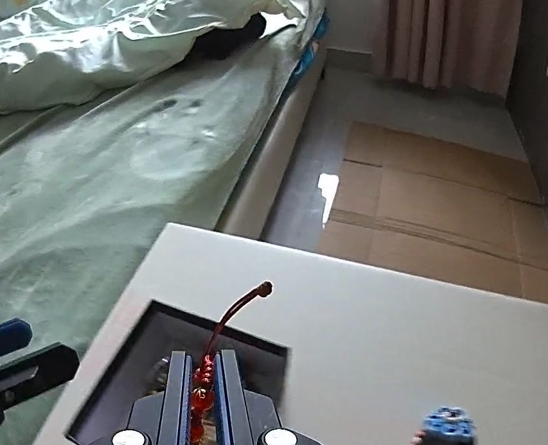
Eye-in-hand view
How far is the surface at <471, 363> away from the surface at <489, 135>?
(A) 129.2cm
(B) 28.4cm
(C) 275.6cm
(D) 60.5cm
(A)
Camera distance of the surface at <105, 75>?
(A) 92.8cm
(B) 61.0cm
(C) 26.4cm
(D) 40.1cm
(B)
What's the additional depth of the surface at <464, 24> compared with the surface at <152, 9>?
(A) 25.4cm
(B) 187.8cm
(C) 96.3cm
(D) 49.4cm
(D)
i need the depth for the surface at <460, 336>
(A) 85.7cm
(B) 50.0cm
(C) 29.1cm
(C)
